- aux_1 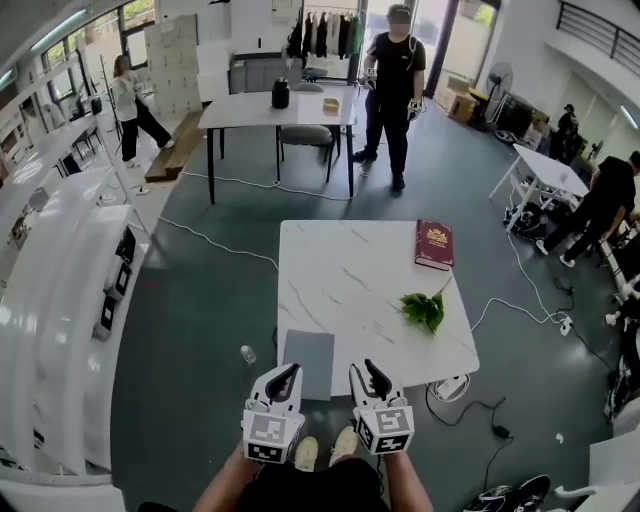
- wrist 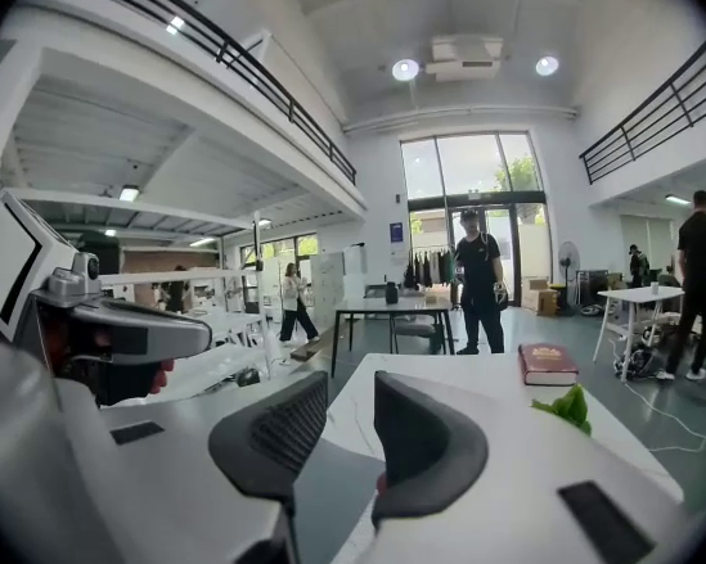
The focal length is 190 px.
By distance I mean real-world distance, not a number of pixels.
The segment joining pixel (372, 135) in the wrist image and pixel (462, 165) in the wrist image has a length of 2.5 m.
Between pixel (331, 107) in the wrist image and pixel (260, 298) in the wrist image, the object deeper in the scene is pixel (331, 107) in the wrist image.
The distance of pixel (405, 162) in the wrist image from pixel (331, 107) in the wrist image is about 2.3 m.
